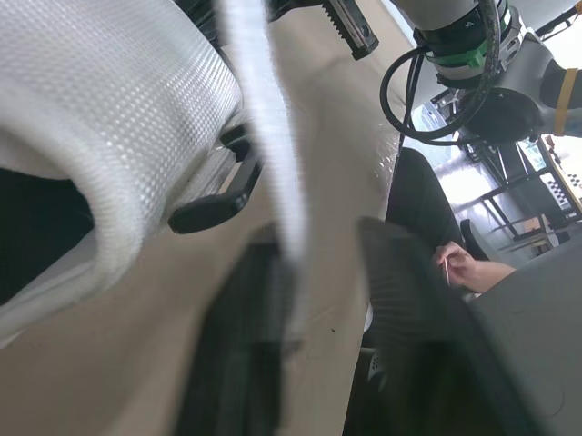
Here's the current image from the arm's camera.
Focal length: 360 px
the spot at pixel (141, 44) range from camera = 80 mm
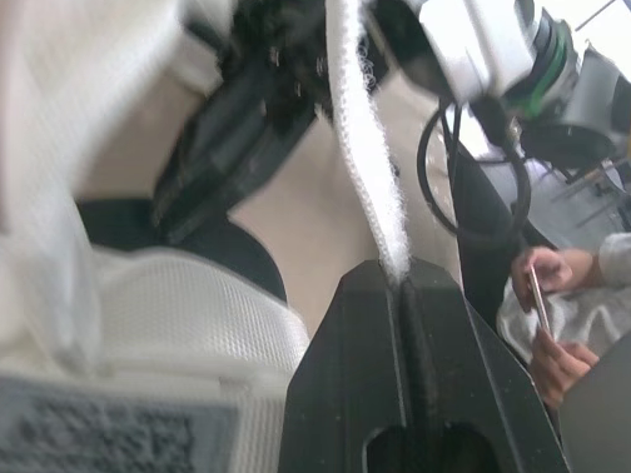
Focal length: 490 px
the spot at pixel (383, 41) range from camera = 159 mm
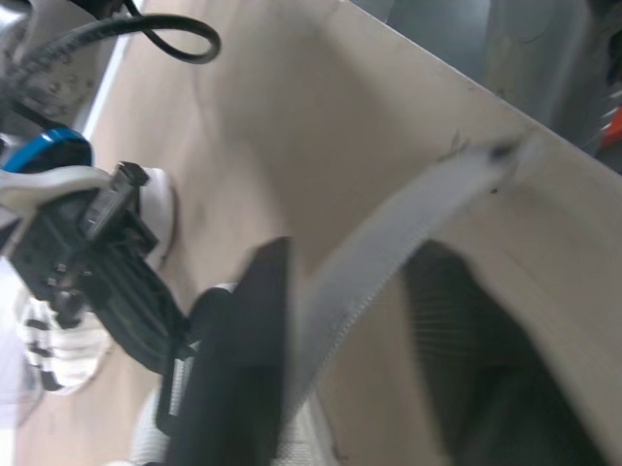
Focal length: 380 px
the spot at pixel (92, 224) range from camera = 187 mm
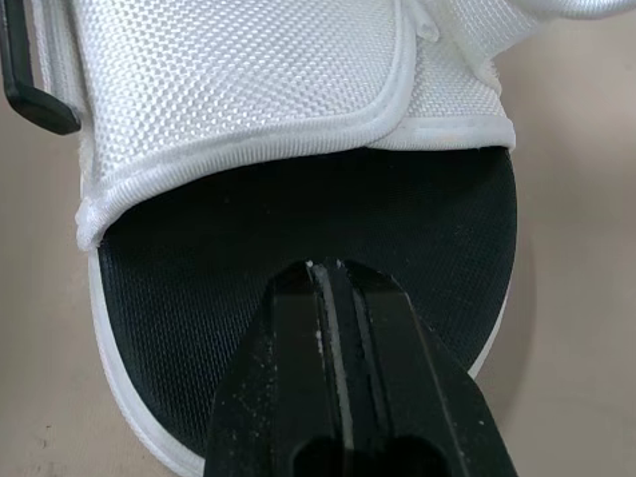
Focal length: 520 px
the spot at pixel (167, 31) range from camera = 88 mm
